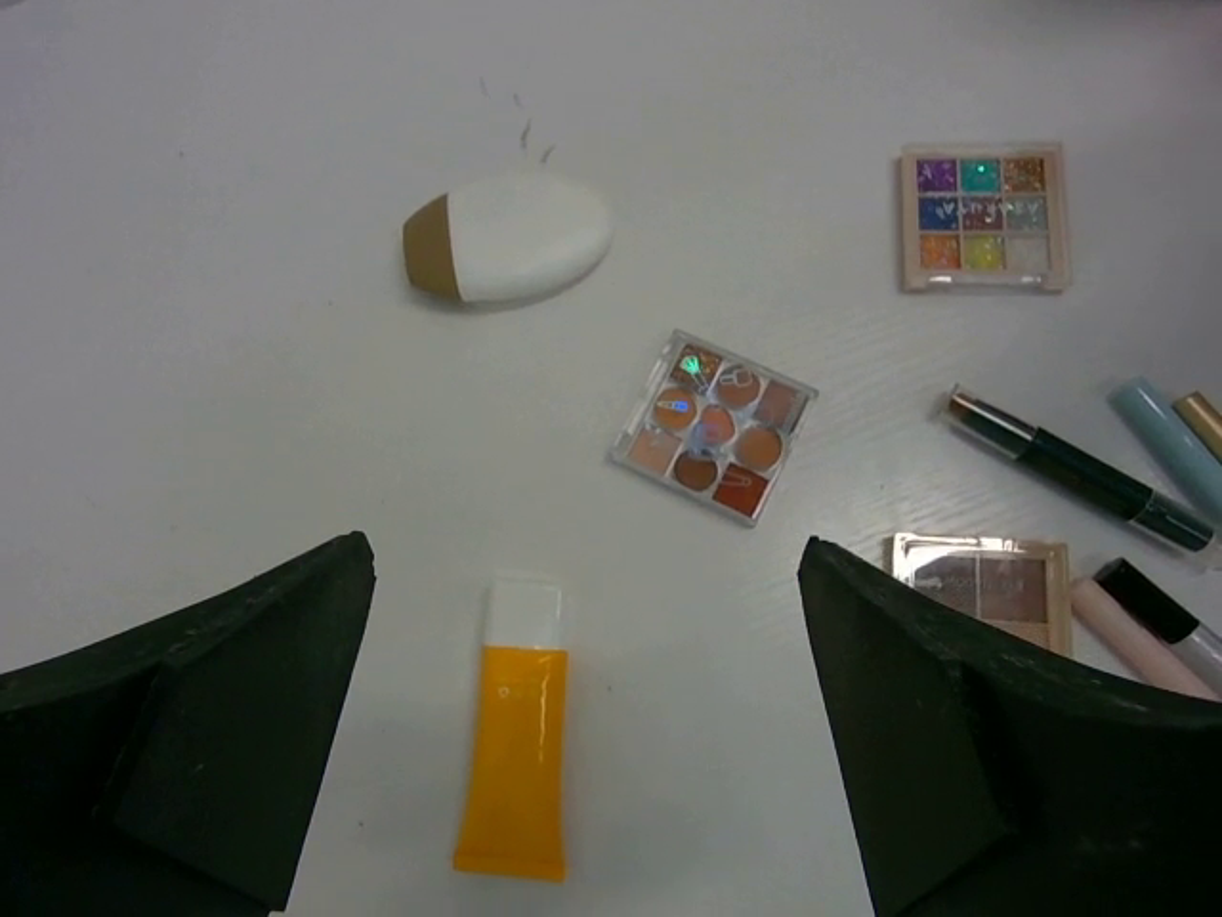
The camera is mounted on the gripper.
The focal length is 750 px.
**Not the length, the width: how wide is the peach palette at <711, 430>?**
~0.069 meters

